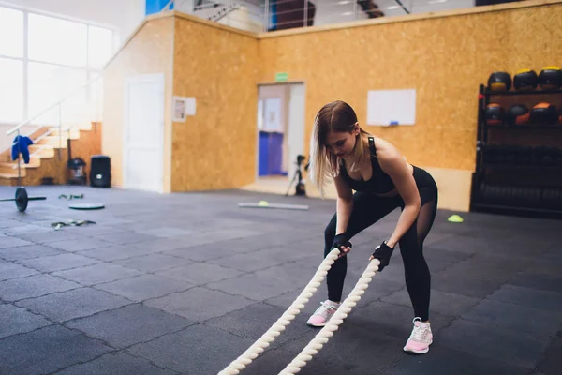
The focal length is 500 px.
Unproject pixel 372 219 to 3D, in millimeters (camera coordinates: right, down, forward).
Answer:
(423, 150, 2309)

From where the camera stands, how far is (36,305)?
2611 mm

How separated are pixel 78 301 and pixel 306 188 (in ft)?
21.0

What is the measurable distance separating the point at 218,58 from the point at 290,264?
6247 mm

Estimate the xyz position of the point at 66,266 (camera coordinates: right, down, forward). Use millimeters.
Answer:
(-1470, 541, 3410)

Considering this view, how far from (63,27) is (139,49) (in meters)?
3.02

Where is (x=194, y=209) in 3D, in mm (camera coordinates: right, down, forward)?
(-1139, 289, 6555)

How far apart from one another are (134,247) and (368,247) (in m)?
2.01

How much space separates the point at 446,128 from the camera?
307 inches

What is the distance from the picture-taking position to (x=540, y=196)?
665 centimetres

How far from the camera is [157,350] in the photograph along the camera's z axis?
2.10 meters

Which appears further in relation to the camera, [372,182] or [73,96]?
[73,96]

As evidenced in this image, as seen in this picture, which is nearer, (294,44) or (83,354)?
(83,354)

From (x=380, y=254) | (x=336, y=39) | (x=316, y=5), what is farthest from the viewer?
(x=316, y=5)

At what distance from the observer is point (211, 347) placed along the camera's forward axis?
2.14 m

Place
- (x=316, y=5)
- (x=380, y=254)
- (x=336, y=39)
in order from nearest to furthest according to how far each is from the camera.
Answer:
1. (x=380, y=254)
2. (x=336, y=39)
3. (x=316, y=5)

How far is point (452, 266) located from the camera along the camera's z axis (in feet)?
12.5

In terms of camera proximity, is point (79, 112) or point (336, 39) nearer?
point (336, 39)

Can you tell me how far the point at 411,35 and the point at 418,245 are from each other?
21.8 feet

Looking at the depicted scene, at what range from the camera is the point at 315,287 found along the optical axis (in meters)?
1.96

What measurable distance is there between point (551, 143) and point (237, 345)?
6.39m

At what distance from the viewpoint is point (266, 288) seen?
3.08 m

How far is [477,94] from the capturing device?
7.52 meters
